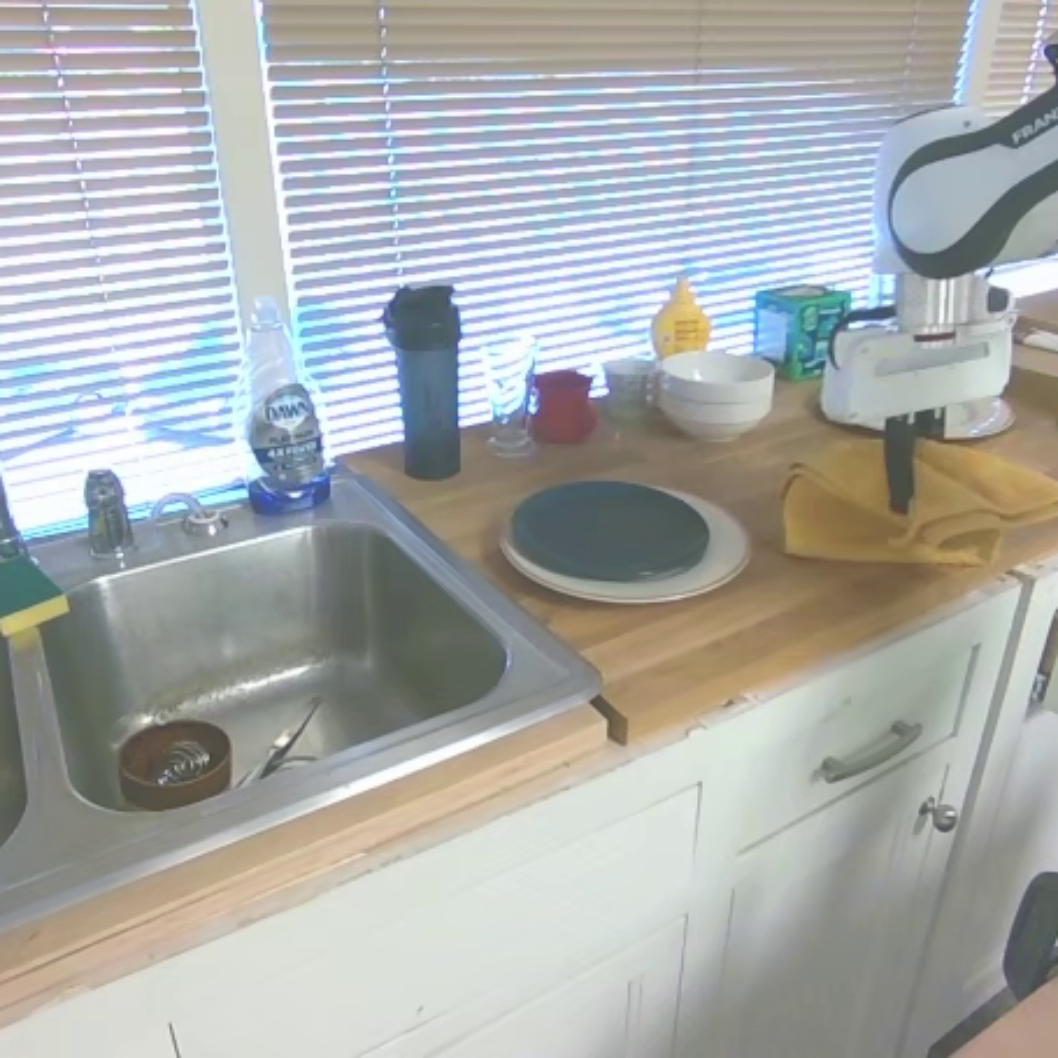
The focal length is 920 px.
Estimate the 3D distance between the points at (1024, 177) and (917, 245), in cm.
8.0
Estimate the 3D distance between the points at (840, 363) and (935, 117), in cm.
20.9
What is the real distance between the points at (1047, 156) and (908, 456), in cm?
30.5
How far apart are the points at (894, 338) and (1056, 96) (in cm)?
23.7
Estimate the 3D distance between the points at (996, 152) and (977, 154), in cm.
1.2
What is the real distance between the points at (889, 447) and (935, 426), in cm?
4.5
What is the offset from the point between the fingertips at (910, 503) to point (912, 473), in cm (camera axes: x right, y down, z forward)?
-0.9, -2.8, -2.3
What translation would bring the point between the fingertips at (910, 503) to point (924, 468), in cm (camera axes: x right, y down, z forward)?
0.5, -3.3, -1.8
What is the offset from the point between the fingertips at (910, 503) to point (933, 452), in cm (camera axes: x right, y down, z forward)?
1.3, -4.8, -1.9
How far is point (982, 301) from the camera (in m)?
0.81
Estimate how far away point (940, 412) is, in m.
0.86
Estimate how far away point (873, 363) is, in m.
0.81
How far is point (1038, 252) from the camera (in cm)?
71.0
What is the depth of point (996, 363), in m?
0.86
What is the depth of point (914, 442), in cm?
85.2
